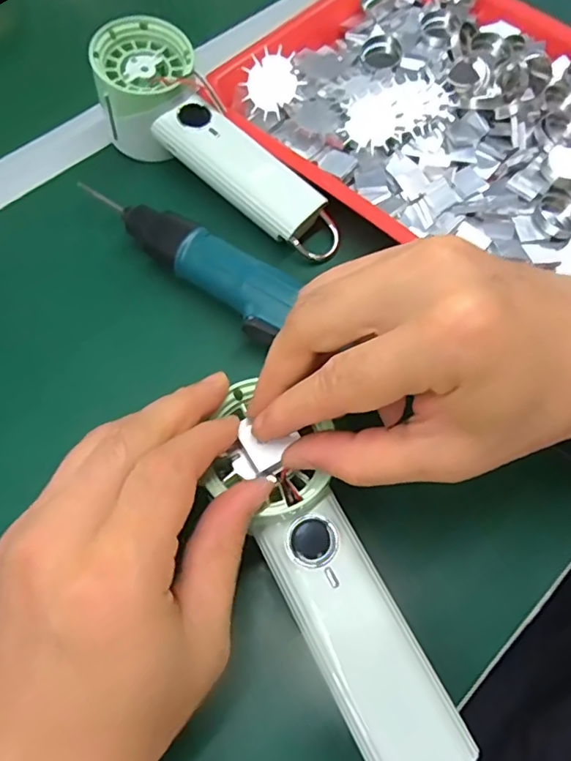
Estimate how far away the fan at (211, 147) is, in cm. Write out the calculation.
Edges: (111, 20), (318, 262)
Physical span: about 21.0 cm
Span in pixels = sqrt((318 - 111)^2 + (262 - 20)^2) = 318 px
Focal length: about 530 px
Depth = focal length * physical span / span in pixels = 530 * 21.0 / 318 = 35.0 cm
